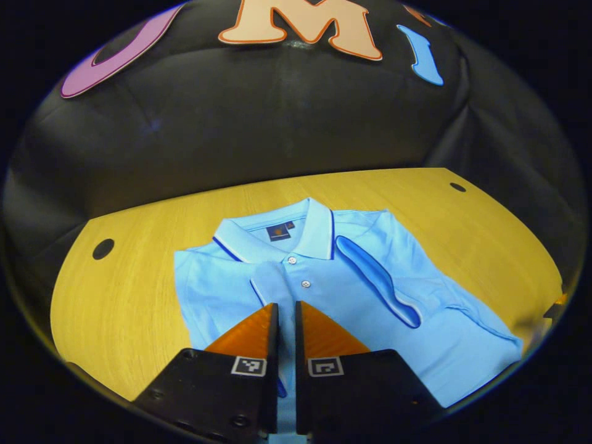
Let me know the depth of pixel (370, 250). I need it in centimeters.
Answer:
About 22.2cm.
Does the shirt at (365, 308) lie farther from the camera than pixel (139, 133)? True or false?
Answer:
False.
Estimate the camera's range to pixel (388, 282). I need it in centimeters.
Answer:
About 17.6cm.
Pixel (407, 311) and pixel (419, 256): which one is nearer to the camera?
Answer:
Pixel (407, 311).
